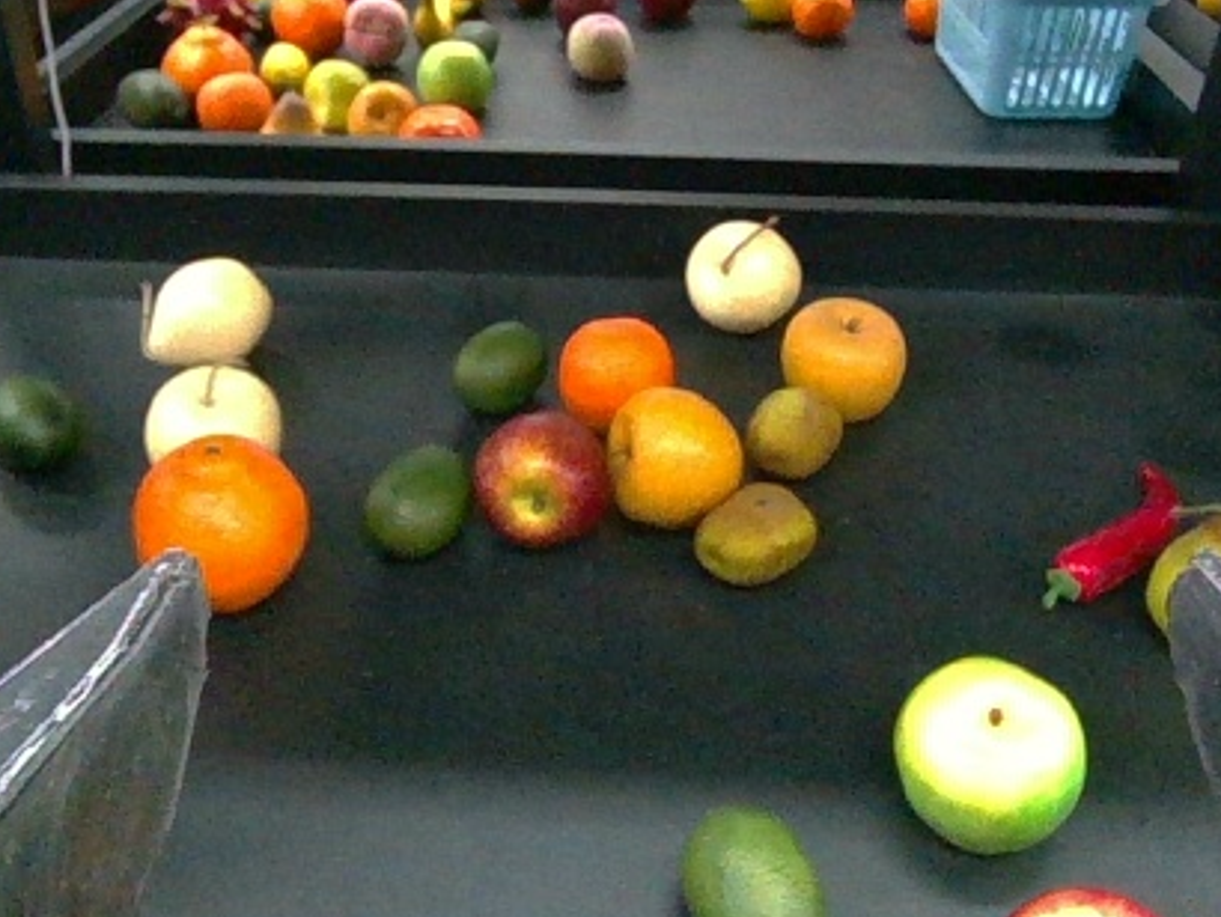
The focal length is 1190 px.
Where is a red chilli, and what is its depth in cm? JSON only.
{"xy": [1121, 549], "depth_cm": 68.7}
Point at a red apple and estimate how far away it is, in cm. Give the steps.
Position in the image: (543, 489)
Edge pixels: (474, 479), (609, 479)
Apparent span = 609 - 474 = 135 px
Actual span ~ 7.9 cm
Depth = focal length * actual span / apparent span = 1190 * 7.9 / 135 = 69.6 cm
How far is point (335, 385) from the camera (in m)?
0.869
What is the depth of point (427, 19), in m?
1.508
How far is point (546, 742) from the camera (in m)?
0.597
